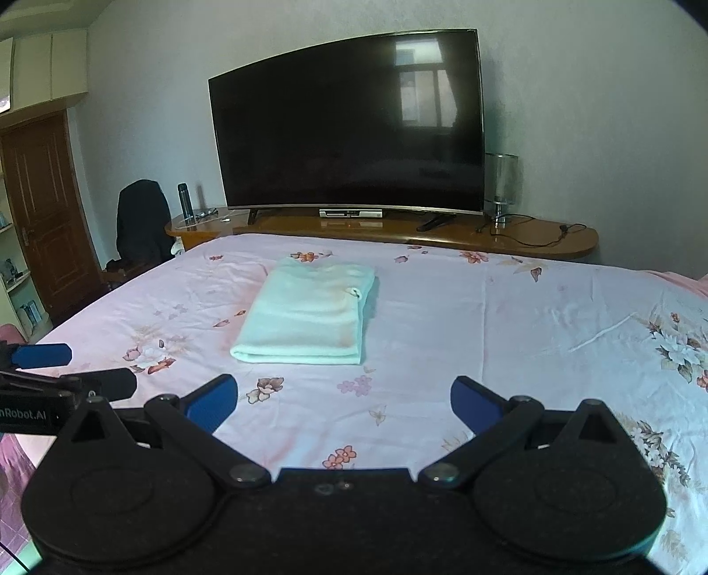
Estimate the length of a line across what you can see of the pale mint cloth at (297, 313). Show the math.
Actual size ≈ 18.3 cm
Edges: (250, 308), (364, 320)
Apparent size = √((364 − 250)² + (320 − 308)²) = 115 px
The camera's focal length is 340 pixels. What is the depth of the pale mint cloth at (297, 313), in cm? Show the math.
Distance from the camera = focal length × actual size ÷ apparent size = 340 × 18.3 ÷ 115 = 54.1 cm
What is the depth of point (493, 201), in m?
1.186
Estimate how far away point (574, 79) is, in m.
0.874
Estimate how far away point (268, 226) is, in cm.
140.7
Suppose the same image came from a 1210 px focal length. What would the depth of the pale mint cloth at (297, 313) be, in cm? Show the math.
Distance from the camera = focal length × actual size ÷ apparent size = 1210 × 18.3 ÷ 115 = 192.5 cm
